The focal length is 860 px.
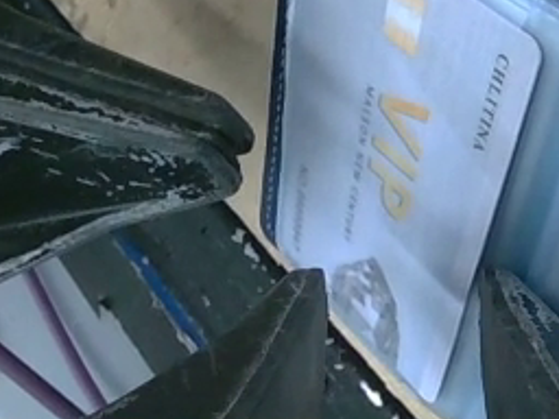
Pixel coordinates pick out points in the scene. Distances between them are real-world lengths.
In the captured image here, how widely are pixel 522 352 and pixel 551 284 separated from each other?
0.03m

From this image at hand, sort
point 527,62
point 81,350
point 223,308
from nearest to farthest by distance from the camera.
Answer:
point 527,62 < point 223,308 < point 81,350

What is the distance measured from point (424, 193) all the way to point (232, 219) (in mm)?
106

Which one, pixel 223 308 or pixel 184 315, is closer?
pixel 223 308

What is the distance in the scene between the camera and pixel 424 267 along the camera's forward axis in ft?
0.51

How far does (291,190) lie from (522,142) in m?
0.07

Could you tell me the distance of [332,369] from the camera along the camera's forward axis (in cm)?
21.9

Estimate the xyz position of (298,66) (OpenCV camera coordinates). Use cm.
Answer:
(0.4, -2.8, 16.9)

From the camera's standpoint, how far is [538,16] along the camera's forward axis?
0.11m

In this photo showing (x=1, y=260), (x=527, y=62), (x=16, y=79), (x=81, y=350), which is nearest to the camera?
(x=527, y=62)

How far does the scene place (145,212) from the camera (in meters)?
0.16

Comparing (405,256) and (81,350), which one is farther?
(81,350)

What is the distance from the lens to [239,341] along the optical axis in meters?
0.11

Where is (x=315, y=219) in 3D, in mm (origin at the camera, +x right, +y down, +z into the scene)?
(8, 2, 184)

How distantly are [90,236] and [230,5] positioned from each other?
2.72 inches

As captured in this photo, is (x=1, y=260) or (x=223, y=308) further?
(x=223, y=308)

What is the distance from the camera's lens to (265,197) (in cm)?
20.3

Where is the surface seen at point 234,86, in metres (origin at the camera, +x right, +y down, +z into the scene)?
(-0.011, -0.031, 0.218)

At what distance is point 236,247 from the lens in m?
0.25

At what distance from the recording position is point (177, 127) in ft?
0.48

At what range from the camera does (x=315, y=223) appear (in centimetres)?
18.4

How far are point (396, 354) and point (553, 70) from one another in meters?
0.08

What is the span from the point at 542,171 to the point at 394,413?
0.313 feet
